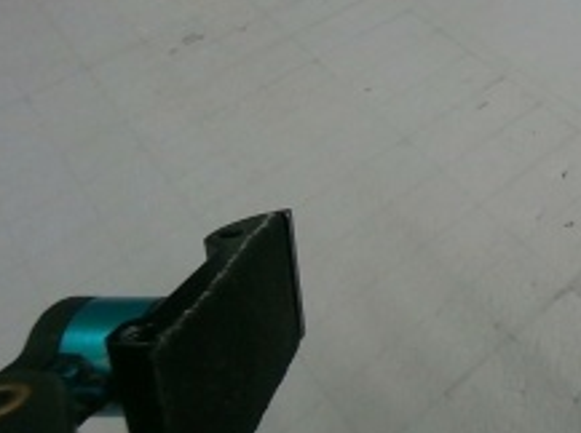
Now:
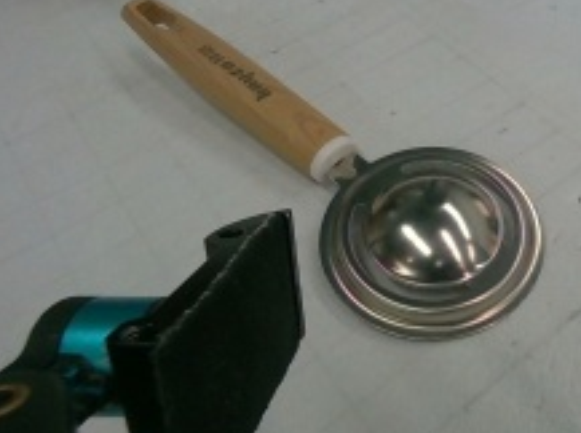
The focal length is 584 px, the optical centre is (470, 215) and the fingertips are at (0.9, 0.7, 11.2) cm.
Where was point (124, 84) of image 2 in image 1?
[84, 64]
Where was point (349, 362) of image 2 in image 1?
[325, 348]
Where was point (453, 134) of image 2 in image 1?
[431, 110]
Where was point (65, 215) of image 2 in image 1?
[20, 202]
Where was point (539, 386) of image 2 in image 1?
[523, 368]
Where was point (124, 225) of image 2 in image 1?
[83, 211]
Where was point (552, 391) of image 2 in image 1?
[538, 374]
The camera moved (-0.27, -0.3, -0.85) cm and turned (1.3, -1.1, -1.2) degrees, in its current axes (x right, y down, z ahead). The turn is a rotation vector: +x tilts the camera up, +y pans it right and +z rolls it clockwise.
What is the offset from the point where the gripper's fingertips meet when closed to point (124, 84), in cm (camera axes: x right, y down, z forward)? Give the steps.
In image 1: (84, 64)
Lens distortion: small
Corrected for the turn = (84, 64) rotated by (-1.3, 1.1, 1.2) degrees = (105, 72)
Disparity in x = 105 - 124 = -19 px
Pixels from centre = 105 - 470 = -365 px
Depth = (focal length × move right - pixels from centre × move ahead) / disparity = (584 × (-0.27) - (-365) × (-0.85)) / (-19) = (-157.68 - 310.25) / (-19) = -467.93 / (-19) = 24.6 cm
Right of the camera = (x - centre x) × depth / focal length = (124 - 470) × 24.6 / 584 = -14.6 cm
Down from the camera = (y - centre y) × depth / focal length = (84 - 215) × 24.6 / 584 = -5.5 cm
Offset = (right, down, depth) - fingertips = (-14.6, -5.5, 24.6) - (0.9, 0.7, 11.2) = (-15.5, -6.2, 13.4) cm
Between the fingers? no
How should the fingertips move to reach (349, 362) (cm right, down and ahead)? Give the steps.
In image 1: (325, 348)
Lens distortion: small
Corrected for the turn = (325, 348) rotated by (-1.3, 1.1, 1.2) degrees = (333, 358)
Disparity in x = 333 - 349 = -16 px
Pixels from centre = 333 - 470 = -137 px
Depth = (focal length × move right - pixels from centre × move ahead) / disparity = (584 × (-0.27) - (-137) × (-0.85)) / (-16) = (-157.68 - 116.45) / (-16) = -274.13 / (-16) = 17.1 cm
Right of the camera = (x - centre x) × depth / focal length = (349 - 470) × 17.1 / 584 = -3.5 cm
Down from the camera = (y - centre y) × depth / focal length = (362 - 215) × 17.1 / 584 = 4.3 cm
Offset = (right, down, depth) - fingertips = (-3.5, 4.3, 17.1) - (0.9, 0.7, 11.2) = (-4.4, 3.6, 5.9) cm
Between the fingers? no
